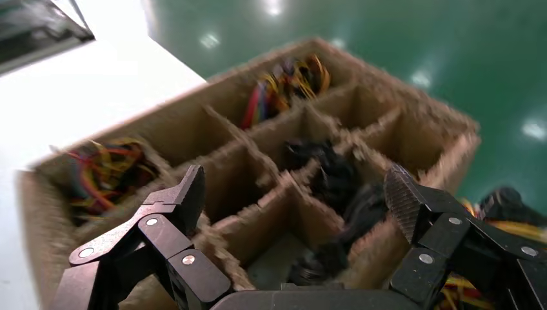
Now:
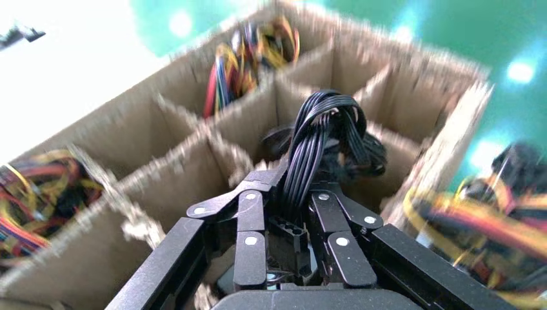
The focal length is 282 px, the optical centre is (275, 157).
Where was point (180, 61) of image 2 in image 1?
[229, 80]
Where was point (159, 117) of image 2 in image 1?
[204, 123]
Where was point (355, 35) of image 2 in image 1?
[375, 79]
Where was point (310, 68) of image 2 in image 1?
[335, 99]
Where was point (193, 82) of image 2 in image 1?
[236, 98]
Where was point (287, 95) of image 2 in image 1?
[313, 120]
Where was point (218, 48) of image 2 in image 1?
[262, 74]
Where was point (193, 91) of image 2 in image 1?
[235, 106]
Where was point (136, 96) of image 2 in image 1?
[191, 104]
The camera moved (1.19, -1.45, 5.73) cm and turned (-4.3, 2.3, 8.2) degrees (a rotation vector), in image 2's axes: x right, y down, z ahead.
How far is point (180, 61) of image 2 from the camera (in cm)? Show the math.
Match in image 1: (229, 80)
Lens distortion: small
With the camera's turn undone = (229, 80) rotated by (4.3, -2.3, -8.2) degrees = (204, 65)
Disparity in x = 204 − 180 = 24 px
Pixels from centre = 204 − 275 = -71 px
Depth = (focal length × move right − pixels from centre × move ahead) / disparity = (282 × 1.19 − (-71) × 5.73) / 24 = (335.58 − (-406.83)) / 24 = 742.41 / 24 = 30.9 cm
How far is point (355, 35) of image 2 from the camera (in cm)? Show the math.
Match in image 1: (375, 79)
Lens distortion: small
With the camera's turn undone = (375, 79) rotated by (4.3, -2.3, -8.2) degrees = (351, 44)
Disparity in y = 44 − 35 = 9 px, too small to triangulate
Estimated depth ≈ 29.4 cm
